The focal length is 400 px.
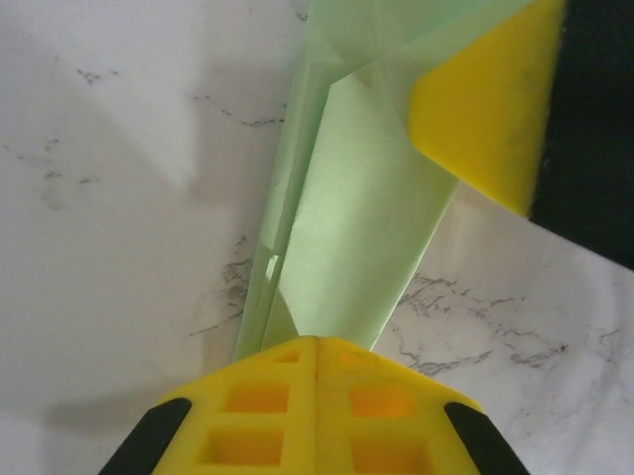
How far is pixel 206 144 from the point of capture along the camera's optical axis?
3.22 inches

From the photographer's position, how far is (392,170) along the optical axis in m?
0.101

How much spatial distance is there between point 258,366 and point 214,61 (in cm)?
6.2

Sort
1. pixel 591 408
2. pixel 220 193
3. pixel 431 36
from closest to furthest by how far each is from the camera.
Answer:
pixel 220 193 → pixel 431 36 → pixel 591 408

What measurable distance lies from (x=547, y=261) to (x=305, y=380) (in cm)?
10.3

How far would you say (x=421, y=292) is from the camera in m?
0.109

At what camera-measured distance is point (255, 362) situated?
0.076 metres

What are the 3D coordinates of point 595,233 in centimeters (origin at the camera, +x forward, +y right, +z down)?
(6.1, 4.3, -0.1)

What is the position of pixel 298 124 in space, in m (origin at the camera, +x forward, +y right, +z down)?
(0.090, -0.004, -0.026)

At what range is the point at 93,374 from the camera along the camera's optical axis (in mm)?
74

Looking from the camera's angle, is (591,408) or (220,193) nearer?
(220,193)

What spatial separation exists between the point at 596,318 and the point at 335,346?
11.9cm

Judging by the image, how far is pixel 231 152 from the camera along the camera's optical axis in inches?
3.31

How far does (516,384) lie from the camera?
0.129 metres

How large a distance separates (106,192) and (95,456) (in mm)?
50

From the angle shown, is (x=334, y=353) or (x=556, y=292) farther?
(x=556, y=292)

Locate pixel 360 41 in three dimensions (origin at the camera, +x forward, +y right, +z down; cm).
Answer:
(9.5, 1.0, -4.7)

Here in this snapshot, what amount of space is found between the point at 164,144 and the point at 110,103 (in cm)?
1.2

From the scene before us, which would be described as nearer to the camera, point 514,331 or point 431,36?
point 431,36

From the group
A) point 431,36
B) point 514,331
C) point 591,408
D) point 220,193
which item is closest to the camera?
point 220,193

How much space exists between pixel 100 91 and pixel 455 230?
9.3 centimetres

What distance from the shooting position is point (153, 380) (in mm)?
79

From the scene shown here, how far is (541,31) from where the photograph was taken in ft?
0.198
